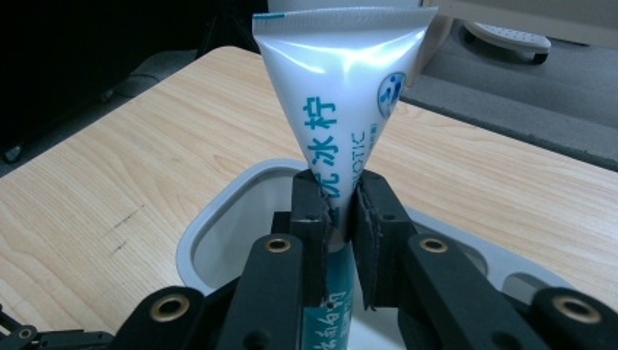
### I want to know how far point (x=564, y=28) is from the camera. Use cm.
98.6 cm.

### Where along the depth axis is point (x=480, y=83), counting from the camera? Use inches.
Approximately 55.3 in.

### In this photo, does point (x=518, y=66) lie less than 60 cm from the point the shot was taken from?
no

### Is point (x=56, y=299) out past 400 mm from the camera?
no

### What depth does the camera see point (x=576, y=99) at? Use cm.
I'd say 130.8 cm.

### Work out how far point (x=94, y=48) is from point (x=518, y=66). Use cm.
Estimated: 184.6 cm.

